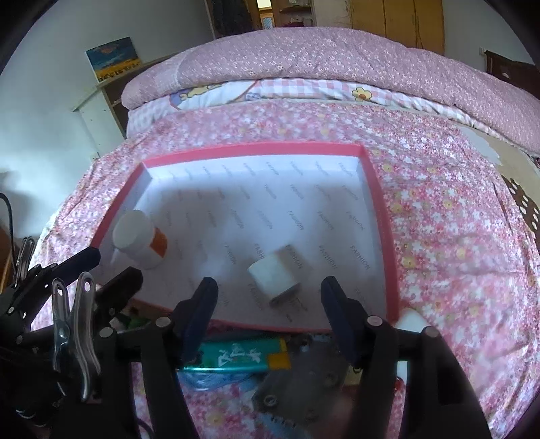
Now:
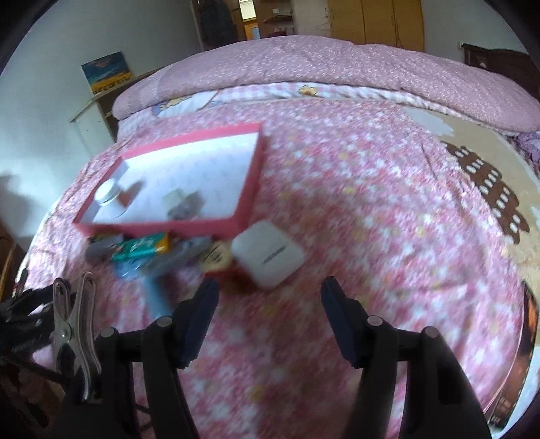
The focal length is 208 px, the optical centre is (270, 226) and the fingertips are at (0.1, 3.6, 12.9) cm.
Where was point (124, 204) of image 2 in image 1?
[160, 253]
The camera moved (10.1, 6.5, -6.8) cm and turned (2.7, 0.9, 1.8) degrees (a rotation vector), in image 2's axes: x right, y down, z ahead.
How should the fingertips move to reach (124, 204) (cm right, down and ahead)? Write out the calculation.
Match in image 1: (160, 253)
Lens distortion: too large to triangulate
Estimated depth ≈ 23.6 cm
Right of the camera ≈ -20.3 cm
Down from the camera ≈ -3.1 cm
Offset = (right, down, depth) − fingertips = (-20.3, -3.1, 23.6) − (0.1, 3.6, 12.9) = (-20.4, -6.7, 10.7) cm
If I closed now, would that point be between the fingertips? no
